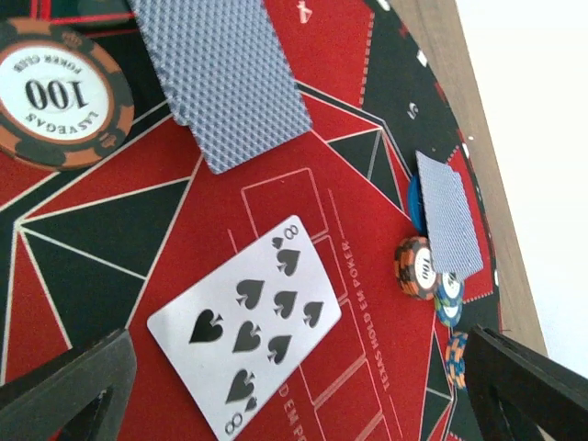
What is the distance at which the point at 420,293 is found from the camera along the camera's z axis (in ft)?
0.732

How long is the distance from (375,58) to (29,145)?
0.703ft

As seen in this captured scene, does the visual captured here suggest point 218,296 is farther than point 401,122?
No

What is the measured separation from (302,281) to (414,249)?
0.088m

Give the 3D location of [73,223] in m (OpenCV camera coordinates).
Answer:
(-0.070, 0.001, 0.114)

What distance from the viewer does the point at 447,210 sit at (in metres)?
0.270

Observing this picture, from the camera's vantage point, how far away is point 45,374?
0.066m

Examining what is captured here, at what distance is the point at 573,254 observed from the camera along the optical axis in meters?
0.398

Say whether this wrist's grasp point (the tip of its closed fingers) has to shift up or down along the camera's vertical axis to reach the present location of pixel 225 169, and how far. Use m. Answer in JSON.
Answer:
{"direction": "up", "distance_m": 0.054}

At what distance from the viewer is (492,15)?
0.358 metres

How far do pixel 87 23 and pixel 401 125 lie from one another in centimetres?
20.0

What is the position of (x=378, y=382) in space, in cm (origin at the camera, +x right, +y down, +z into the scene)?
(5.1, 9.5, 20.8)

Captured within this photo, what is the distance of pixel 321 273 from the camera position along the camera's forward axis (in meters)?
0.184

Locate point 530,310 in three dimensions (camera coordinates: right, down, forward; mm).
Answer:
(275, 104, 410)

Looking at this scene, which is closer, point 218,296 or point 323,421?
point 218,296

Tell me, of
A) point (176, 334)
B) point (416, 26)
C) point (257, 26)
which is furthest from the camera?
point (416, 26)

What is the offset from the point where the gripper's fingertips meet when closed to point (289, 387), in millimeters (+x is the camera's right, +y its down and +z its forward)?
(-3, 42, 69)

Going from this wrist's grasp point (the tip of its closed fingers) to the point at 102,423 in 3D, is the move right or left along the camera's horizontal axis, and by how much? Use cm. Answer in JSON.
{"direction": "left", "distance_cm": 4.5}

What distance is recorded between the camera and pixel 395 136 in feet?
0.813

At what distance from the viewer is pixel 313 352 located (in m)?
0.176

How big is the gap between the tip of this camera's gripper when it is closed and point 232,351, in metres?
0.060

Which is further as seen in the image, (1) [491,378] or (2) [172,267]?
(2) [172,267]

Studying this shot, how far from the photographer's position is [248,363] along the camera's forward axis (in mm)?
150

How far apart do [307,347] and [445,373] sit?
14.5cm

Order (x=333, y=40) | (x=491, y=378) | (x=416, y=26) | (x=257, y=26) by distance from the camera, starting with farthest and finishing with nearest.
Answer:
(x=416, y=26), (x=333, y=40), (x=257, y=26), (x=491, y=378)

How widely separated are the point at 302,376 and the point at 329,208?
0.086 meters

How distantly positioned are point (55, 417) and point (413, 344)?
0.709 feet
